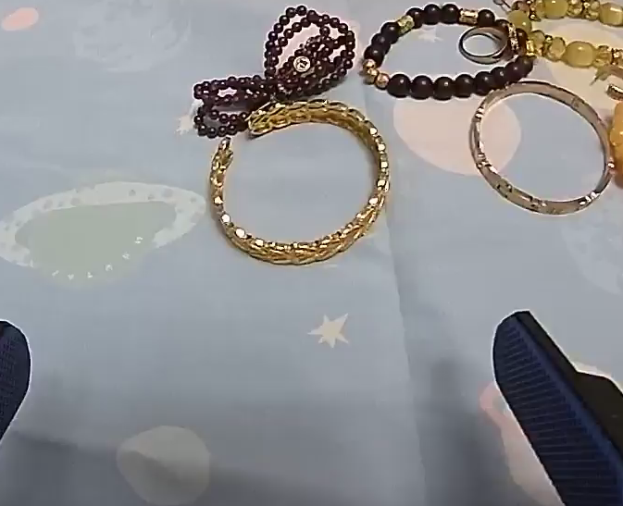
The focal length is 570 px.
Estimate how far from the lens the spot at pixel (570, 96) is. Give it in mm. Roughly is fine.

201 mm

How far away does the spot at pixel (379, 347) sit from the point where this was shot (mm)? Roughly is fine.

157 mm

Please tell me the depth of the spot at pixel (37, 101) as seen from the camera. Give it in mm. Roughly is fine.

204 mm

If I'm looking through this camera, how far away is the spot at pixel (280, 371) (mm)? Roughly is fine.

154 mm

Estimate depth: the spot at pixel (559, 240). Give it in mm. Roughly is fine.

172 mm

Does the spot at pixel (96, 54) lie beyond 93 mm of the camera? Yes or no?

yes

